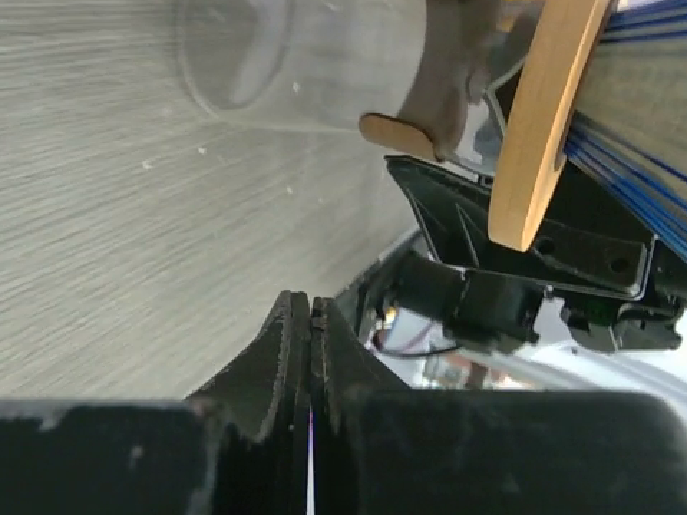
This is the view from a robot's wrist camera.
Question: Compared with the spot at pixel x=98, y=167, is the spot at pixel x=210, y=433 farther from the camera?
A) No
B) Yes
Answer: A)

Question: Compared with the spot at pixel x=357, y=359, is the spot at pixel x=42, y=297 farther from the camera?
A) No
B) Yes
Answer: B)

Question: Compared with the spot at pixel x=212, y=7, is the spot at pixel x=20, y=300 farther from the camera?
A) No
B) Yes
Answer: A)

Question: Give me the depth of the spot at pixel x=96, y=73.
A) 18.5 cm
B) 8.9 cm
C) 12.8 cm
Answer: A)

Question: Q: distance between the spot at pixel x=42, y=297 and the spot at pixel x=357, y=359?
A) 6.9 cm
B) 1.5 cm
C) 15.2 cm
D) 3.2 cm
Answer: C)

